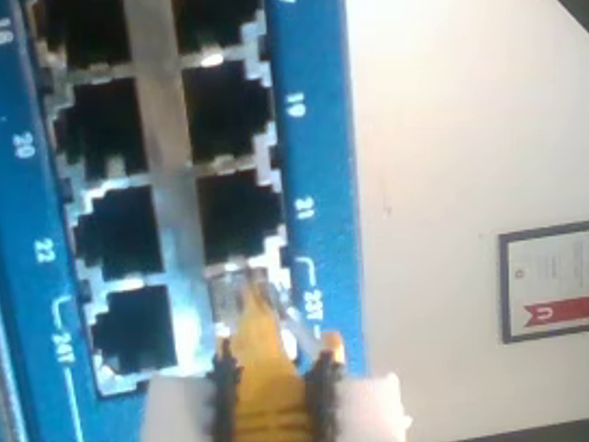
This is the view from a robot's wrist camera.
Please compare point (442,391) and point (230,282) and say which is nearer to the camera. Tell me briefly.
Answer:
Point (230,282), I think.
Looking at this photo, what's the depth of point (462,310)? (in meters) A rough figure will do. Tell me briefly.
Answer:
About 3.9 m.
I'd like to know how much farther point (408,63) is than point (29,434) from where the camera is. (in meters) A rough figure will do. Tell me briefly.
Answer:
That's about 3.2 m.
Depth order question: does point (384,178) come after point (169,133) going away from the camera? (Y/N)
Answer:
Y
